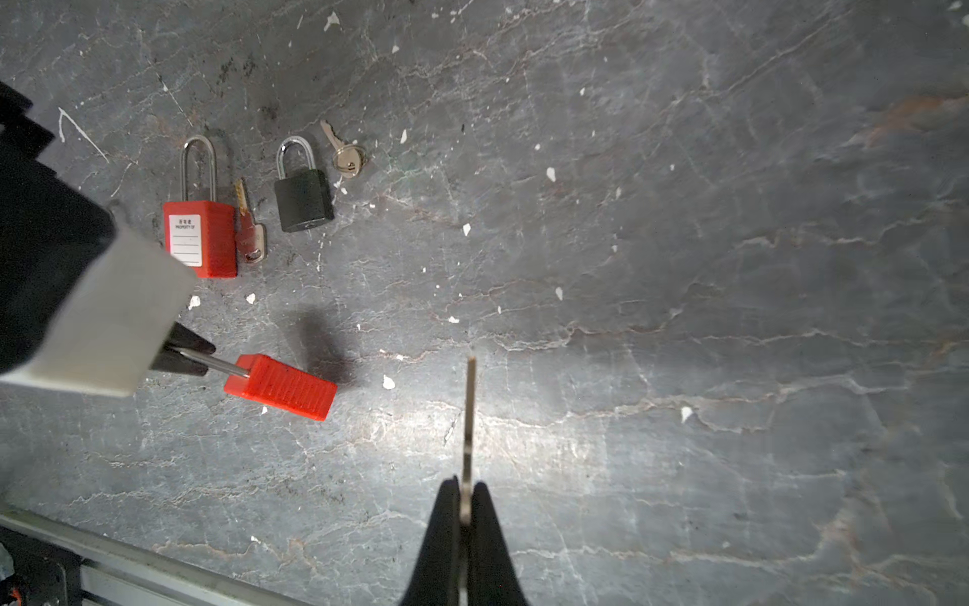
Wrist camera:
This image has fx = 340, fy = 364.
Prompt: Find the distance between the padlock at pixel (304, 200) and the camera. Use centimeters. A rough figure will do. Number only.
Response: 20

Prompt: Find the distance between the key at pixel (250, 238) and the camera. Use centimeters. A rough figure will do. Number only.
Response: 22

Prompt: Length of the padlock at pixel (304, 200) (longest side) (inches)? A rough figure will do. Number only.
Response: 2

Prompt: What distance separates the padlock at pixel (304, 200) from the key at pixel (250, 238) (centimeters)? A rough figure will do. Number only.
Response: 5

